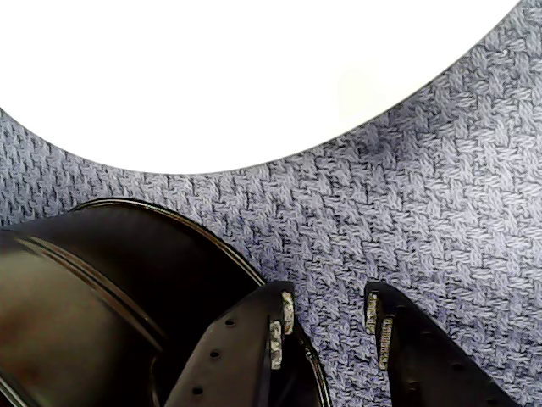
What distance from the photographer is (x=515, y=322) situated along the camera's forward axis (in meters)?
0.113

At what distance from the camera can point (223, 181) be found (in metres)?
0.137

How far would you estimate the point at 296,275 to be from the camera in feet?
0.451

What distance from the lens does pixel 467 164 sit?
0.107 metres

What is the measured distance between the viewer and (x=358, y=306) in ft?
0.431

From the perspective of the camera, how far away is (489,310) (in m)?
0.116

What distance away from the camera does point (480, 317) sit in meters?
0.117
